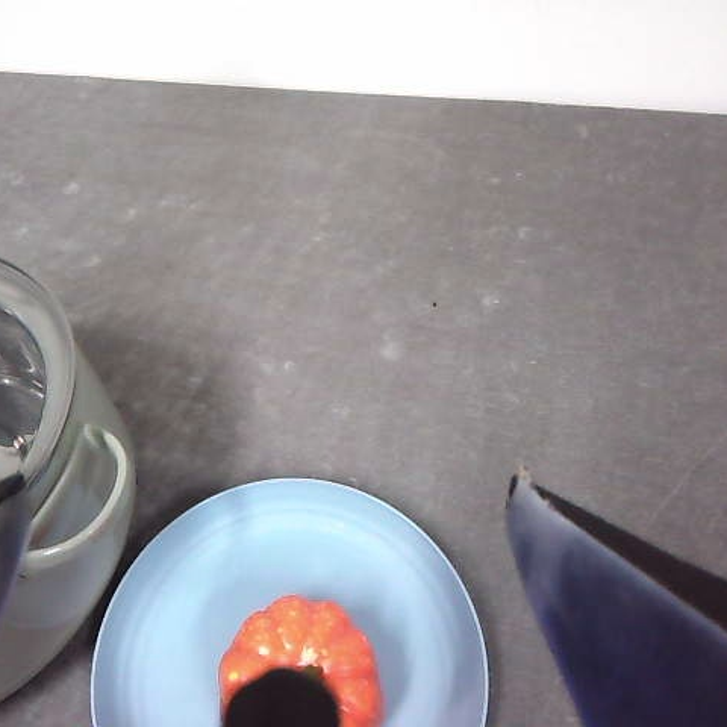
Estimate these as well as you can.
Figure out whether the plate at column 168, row 606 lies left or right of the hand. Tell me briefly.

The plate at column 168, row 606? left.

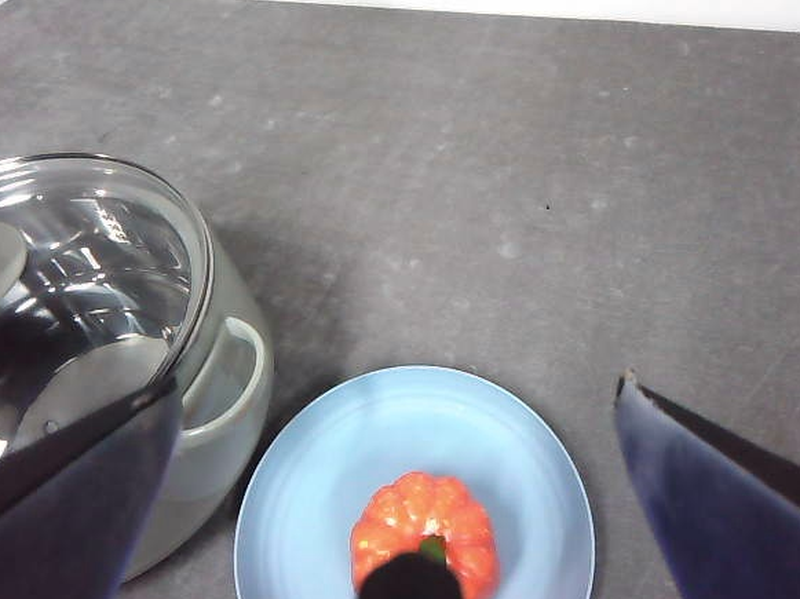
Figure out whether the plate at column 364, row 468 lies left or right of the hand. Tell me briefly.

The plate at column 364, row 468? left.

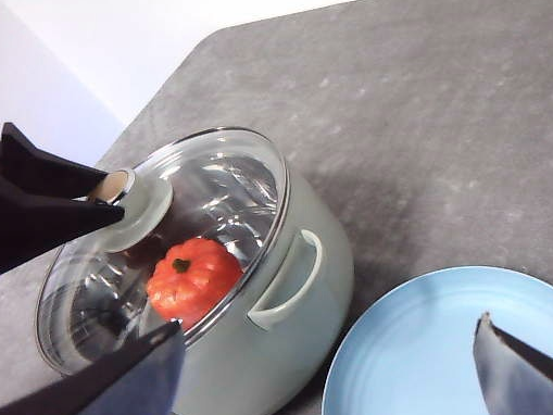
Figure out whether the lid at column 223, row 186 lies left or right of the hand. Tell me briefly.

The lid at column 223, row 186? left.

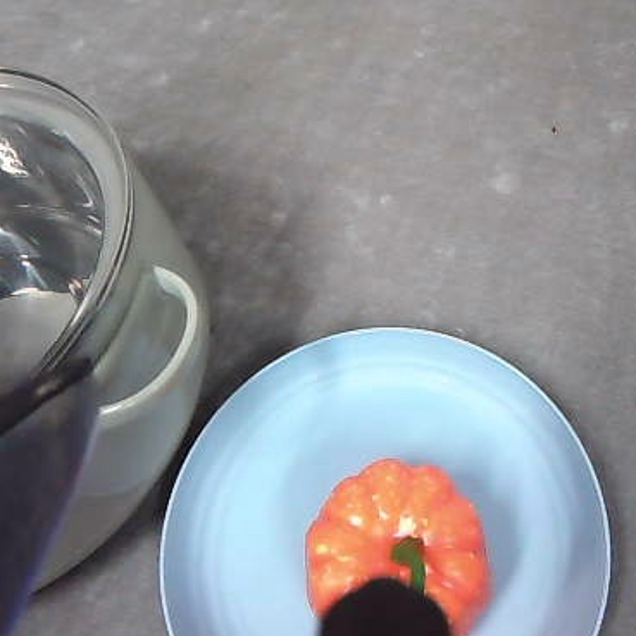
Figure out whether the plate at column 273, row 471 lies left or right of the hand. Tell me briefly.

The plate at column 273, row 471? left.

